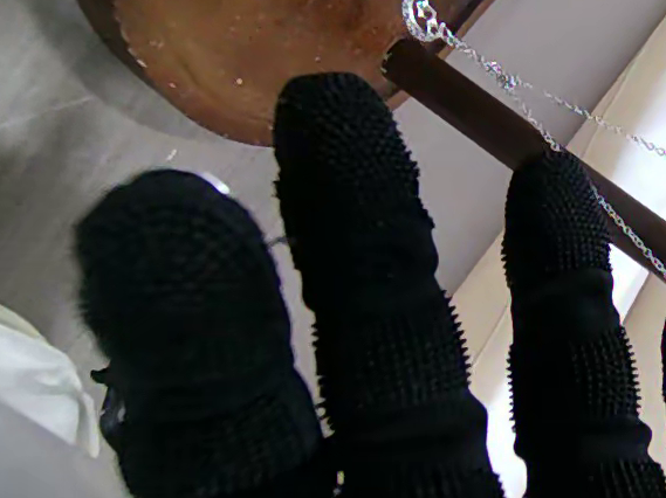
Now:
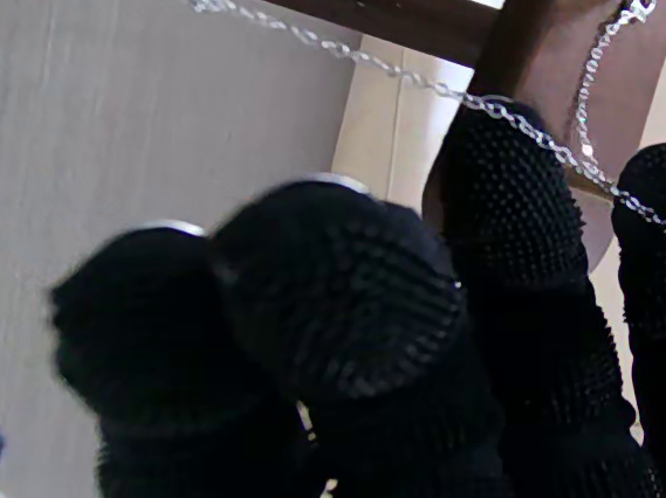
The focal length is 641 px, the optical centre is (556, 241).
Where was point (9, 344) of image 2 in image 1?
hidden
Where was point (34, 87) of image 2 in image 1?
hidden
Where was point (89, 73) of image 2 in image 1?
hidden
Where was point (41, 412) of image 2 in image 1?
hidden
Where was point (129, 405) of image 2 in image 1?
on the gripper
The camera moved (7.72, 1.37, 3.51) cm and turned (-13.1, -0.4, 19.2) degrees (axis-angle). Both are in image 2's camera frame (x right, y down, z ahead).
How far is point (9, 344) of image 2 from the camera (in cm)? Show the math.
Match in image 1: hidden, so can't triangulate
Depth by eye ≈ 22.5 cm
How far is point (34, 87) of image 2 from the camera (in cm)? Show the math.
Match in image 1: hidden, so can't triangulate
Depth by eye ≈ 20.1 cm
